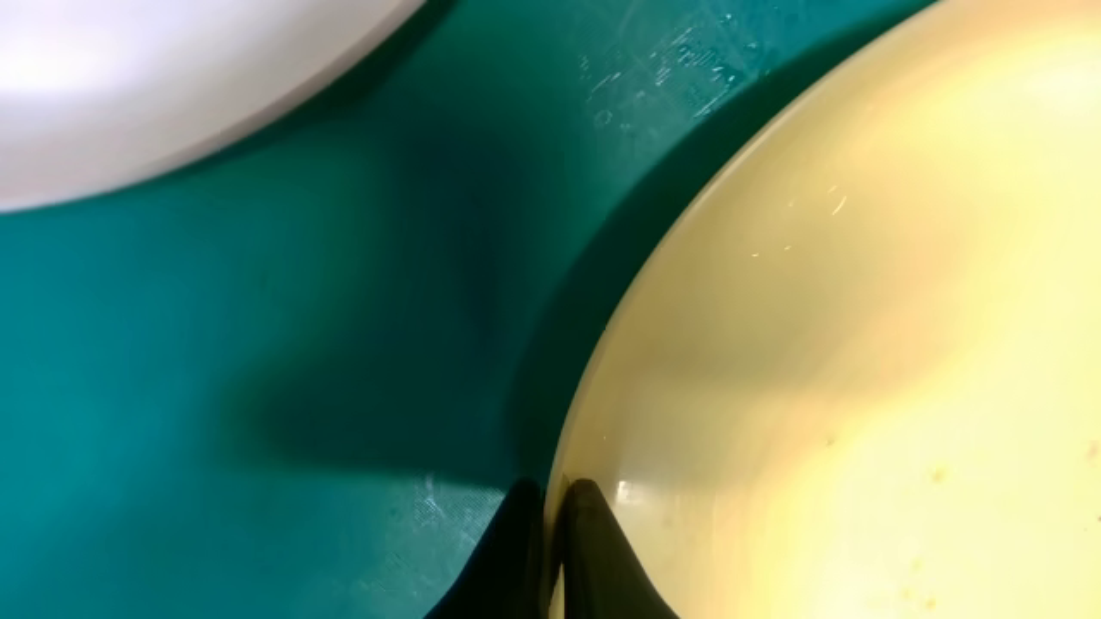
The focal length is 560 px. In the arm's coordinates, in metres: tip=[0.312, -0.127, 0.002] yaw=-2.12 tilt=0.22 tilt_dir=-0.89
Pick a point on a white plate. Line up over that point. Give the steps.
White plate: at (143, 79)
Spot straight below the gripper: (545, 487)
Offset right in the image ≈ -0.057 m
Offset up in the image ≈ 0.067 m
Image right, in the arm's axes = (cos(yaw), sin(yaw)) = (cos(-2.12), sin(-2.12)) = (-0.522, -0.853)
Image up, in the arm's axes = (-sin(yaw), cos(yaw)) = (0.853, -0.522)
Move = offset right × image right + offset up × image up = -0.057 × (-0.522, -0.853) + 0.067 × (0.853, -0.522) = (0.087, 0.014) m
Goal = tip + move = (0.312, -0.127) + (0.087, 0.014) = (0.399, -0.113) m
Distance to move = √(0.087² + 0.014²) = 0.088 m
Lined up before the move (within 0.02 m)? 0.088 ≥ 0.02, so no
